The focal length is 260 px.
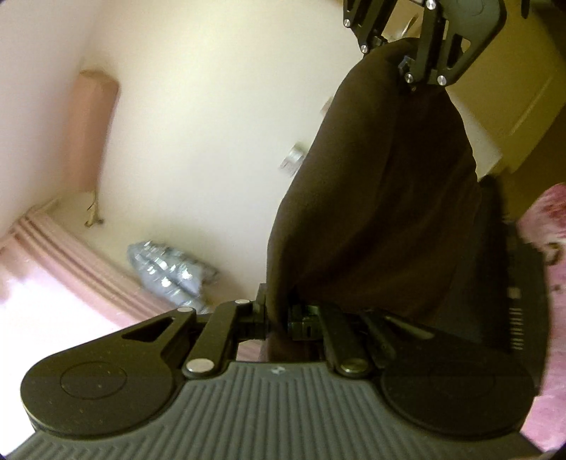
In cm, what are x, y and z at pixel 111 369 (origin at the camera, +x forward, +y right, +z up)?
(5.3, -4.6, -3.7)

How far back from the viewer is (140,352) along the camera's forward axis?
0.063m

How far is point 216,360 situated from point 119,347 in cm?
3.1

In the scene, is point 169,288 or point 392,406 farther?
point 169,288

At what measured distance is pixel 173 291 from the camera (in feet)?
6.278

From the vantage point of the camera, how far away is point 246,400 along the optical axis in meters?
0.051

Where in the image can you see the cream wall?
[212, 141]

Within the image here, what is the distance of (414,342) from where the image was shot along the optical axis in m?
0.067

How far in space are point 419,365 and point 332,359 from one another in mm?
24

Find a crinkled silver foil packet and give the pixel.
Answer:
(169, 276)

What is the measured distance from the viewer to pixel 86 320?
2142mm

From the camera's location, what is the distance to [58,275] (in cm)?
214.0

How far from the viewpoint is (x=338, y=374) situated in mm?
60

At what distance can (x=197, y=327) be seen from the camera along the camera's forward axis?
0.088 meters

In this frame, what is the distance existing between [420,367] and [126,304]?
8.773ft

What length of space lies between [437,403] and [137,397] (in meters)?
0.070

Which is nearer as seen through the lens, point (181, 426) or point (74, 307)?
point (181, 426)

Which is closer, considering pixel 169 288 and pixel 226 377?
pixel 226 377

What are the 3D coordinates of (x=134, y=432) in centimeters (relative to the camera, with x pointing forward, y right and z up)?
(3.6, -3.1, -4.1)
